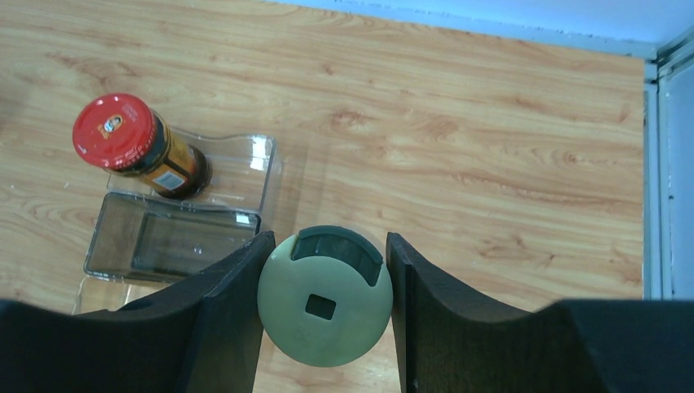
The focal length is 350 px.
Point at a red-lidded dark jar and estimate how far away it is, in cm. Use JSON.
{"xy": [126, 142], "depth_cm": 28.0}
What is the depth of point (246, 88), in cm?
44.5
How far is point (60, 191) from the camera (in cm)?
41.7
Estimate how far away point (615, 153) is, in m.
0.422
